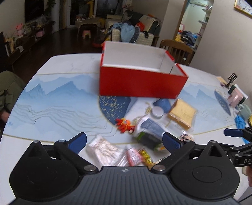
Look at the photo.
How far should the jaws open to grab the round white lid at (x=157, y=111)? Answer in millimeters.
around 38mm
If I'm looking through this camera, how far away is the red-orange toy at (x=125, y=125)? Answer in millimeters.
around 291mm
How far away does the wooden chair at (x=176, y=47) sit from the point where this was shot? Answer in millimeters.
around 1058mm
For the pink tube at (x=132, y=155) and the table at (x=55, y=97), which is farther from the camera?
the table
